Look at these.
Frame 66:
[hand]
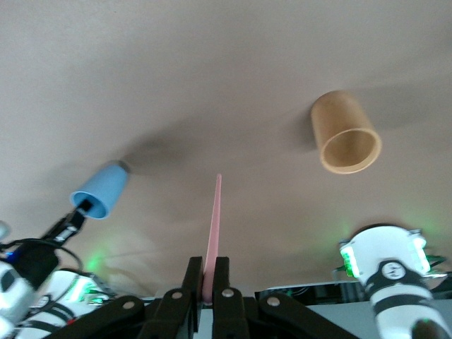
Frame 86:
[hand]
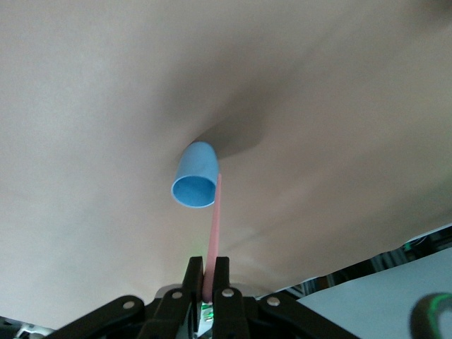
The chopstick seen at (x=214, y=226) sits 20.9 cm from the camera.
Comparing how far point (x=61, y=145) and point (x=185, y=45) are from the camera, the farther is point (x=61, y=145).
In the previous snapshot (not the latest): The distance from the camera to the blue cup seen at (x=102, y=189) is 52.8 cm.
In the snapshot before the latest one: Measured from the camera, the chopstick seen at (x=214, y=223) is 21.4 cm away.
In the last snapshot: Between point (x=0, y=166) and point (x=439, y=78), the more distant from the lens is point (x=0, y=166).
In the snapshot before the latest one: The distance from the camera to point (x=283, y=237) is 72.9 cm.
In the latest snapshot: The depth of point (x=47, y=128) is 48.1 cm.
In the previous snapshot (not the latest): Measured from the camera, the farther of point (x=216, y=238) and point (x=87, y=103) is point (x=87, y=103).
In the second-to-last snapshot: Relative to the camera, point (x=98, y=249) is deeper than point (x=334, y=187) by 28.5 cm.
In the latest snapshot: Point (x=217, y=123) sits 47.7 cm from the camera.
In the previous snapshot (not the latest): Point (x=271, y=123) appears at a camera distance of 52.0 cm.
